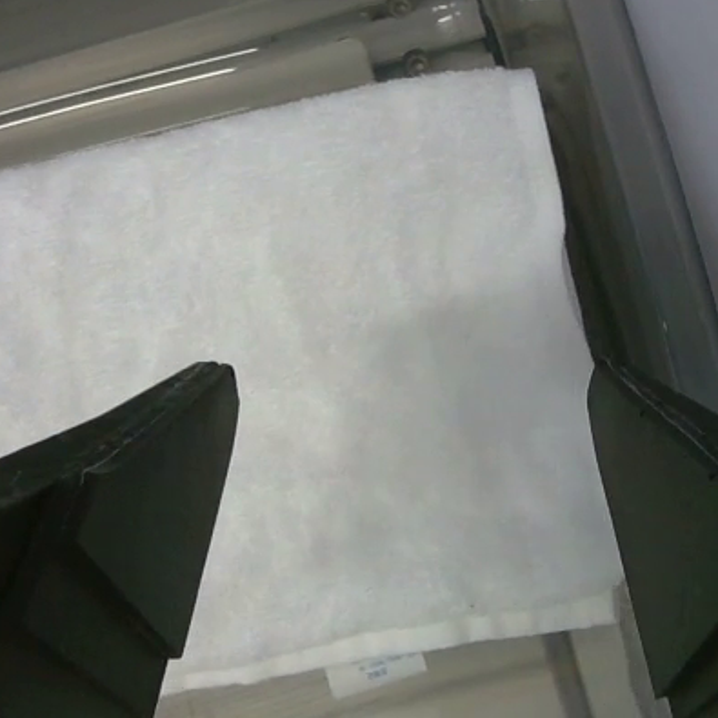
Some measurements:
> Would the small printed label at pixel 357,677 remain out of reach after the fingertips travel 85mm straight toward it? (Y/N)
Y
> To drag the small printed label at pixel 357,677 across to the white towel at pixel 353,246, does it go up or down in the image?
Up
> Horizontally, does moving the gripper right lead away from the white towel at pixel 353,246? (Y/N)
Y
